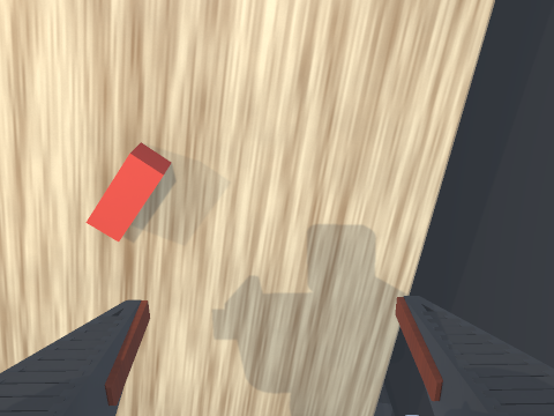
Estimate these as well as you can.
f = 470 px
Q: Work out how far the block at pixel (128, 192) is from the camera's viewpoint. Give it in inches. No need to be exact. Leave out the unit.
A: 11
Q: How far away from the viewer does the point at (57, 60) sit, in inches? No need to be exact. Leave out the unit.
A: 11
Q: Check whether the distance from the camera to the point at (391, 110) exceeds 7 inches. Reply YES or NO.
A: YES
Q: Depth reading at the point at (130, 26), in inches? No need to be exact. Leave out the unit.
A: 11
